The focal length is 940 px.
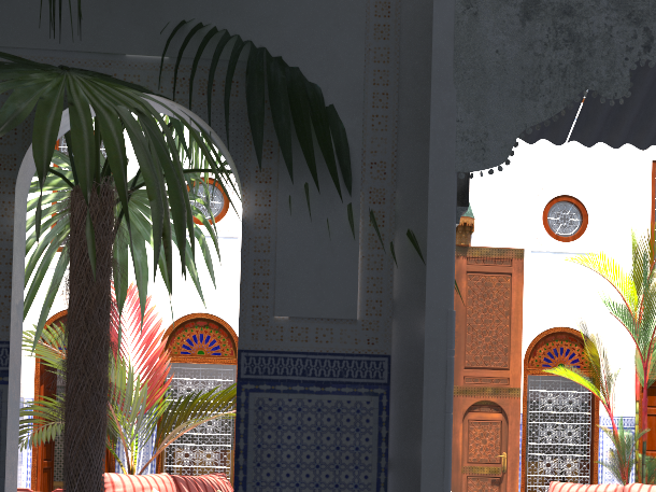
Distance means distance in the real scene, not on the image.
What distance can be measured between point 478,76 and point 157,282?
5.10m

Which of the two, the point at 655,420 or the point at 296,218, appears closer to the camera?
the point at 296,218

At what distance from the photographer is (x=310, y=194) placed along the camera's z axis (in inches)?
118

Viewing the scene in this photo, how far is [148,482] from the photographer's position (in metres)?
5.99

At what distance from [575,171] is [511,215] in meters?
0.66

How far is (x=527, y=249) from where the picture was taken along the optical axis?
7855 millimetres

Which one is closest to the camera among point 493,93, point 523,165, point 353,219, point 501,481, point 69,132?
point 493,93

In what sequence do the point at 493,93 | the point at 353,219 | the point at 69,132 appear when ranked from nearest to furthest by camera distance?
the point at 493,93, the point at 353,219, the point at 69,132

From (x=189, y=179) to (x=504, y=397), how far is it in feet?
14.4

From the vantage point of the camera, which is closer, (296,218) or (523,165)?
(296,218)

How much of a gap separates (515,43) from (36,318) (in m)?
5.46

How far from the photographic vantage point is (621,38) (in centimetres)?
287

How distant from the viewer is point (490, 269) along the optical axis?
7.72 m

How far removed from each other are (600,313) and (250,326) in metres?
5.51

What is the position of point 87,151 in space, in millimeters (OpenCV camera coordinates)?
(-598, -230, 2419)

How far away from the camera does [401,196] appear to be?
3033 mm

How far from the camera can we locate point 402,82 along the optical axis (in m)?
3.11

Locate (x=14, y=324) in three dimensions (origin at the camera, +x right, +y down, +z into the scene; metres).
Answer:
(-0.91, 0.23, 2.73)

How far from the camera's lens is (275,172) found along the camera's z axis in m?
3.00

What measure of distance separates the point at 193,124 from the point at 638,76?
1716 millimetres

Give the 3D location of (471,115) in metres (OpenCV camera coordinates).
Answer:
(0.41, -0.36, 2.79)

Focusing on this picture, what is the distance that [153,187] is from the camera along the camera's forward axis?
2488 millimetres

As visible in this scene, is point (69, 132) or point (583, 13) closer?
point (583, 13)
